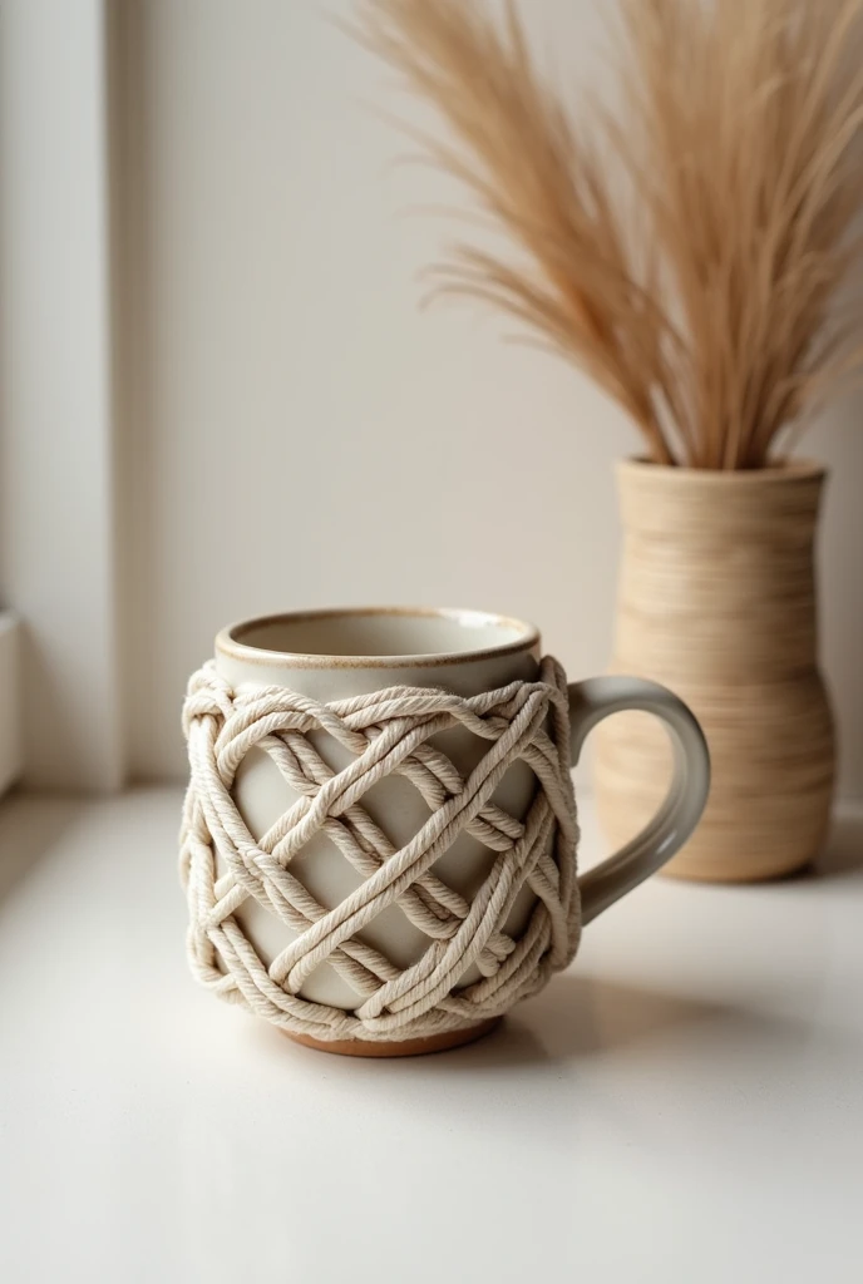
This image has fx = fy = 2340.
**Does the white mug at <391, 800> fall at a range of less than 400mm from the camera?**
No.

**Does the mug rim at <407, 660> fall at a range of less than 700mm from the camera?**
Yes.

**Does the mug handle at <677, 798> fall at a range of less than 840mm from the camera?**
Yes.

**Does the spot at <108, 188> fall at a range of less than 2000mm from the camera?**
Yes.

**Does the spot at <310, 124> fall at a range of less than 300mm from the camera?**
No.

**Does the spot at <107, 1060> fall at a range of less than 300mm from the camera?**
No.

